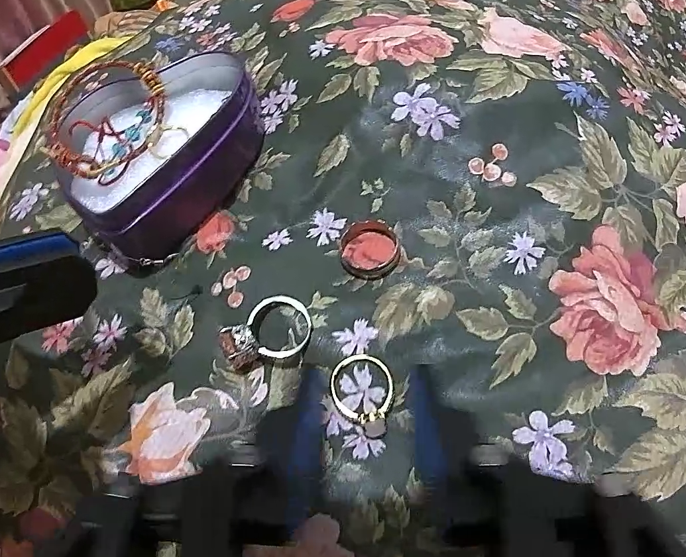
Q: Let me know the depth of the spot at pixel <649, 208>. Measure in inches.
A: 5 in
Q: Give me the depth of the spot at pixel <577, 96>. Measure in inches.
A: 6 in
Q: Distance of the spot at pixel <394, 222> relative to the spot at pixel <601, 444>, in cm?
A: 11 cm
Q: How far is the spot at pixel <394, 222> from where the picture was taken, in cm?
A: 15 cm
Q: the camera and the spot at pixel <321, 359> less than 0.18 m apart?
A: yep
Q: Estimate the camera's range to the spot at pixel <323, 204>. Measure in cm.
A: 16 cm
